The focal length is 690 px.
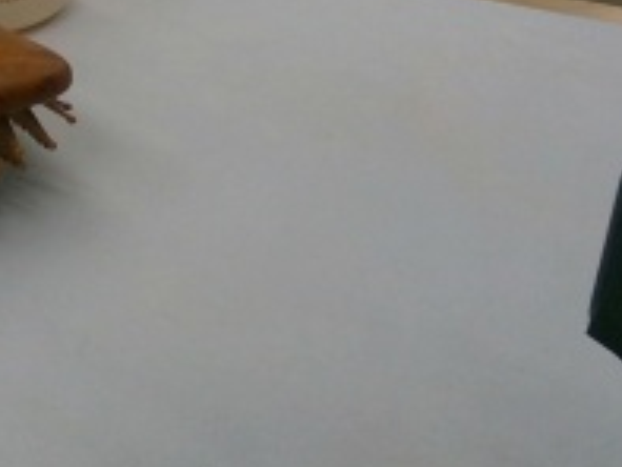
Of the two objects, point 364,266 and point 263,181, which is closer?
point 364,266

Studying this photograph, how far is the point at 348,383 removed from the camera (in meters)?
0.174

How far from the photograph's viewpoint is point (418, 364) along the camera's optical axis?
7.17 inches

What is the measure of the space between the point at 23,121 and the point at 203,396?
0.105 metres

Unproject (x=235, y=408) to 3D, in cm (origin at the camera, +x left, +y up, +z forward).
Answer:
(1.9, -4.2, 16.4)

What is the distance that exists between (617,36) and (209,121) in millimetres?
234

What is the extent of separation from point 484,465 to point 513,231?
0.301 ft

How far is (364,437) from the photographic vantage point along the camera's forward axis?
0.534ft

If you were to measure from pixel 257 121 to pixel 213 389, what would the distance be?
136mm

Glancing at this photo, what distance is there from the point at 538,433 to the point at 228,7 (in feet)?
0.941

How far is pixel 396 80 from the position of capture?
1.036 feet

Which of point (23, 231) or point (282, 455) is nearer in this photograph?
point (282, 455)

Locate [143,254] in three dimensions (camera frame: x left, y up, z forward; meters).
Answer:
(0.051, -0.006, 0.204)

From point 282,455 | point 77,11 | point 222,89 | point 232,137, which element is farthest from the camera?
point 77,11

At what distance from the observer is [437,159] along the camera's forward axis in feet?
0.868

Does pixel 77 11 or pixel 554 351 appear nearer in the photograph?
pixel 554 351

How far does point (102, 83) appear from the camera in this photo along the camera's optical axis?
0.947 feet

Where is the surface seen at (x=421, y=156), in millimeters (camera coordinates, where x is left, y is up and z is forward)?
(-40, 29, 265)

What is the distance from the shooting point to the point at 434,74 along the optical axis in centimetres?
32.5

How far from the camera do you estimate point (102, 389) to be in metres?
0.163

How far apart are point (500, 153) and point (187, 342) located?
0.495ft

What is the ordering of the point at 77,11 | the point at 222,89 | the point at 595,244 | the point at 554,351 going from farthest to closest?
1. the point at 77,11
2. the point at 222,89
3. the point at 595,244
4. the point at 554,351

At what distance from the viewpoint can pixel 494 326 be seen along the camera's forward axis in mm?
196
